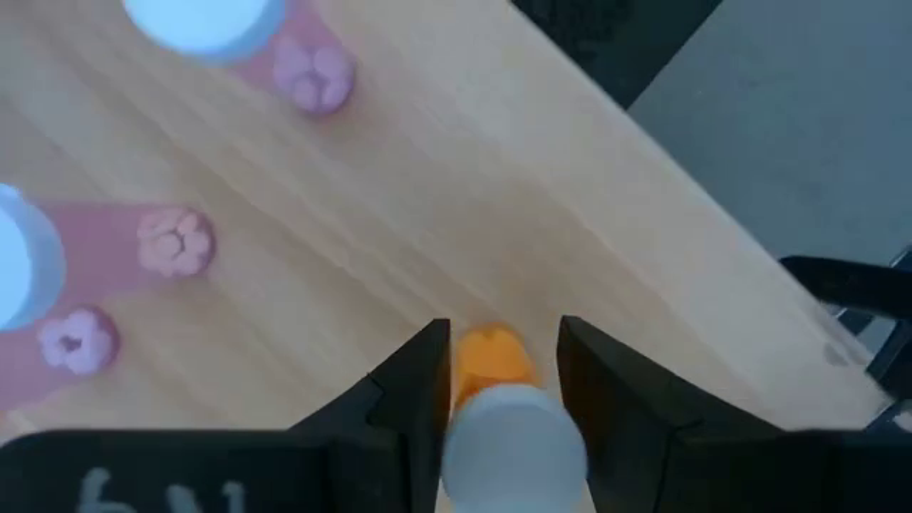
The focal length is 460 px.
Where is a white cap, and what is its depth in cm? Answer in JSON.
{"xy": [515, 451], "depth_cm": 7.8}
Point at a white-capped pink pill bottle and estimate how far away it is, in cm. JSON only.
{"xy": [264, 37], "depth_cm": 7.6}
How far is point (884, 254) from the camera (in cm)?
110.3
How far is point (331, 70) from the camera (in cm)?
12.8
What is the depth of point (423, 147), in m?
0.136
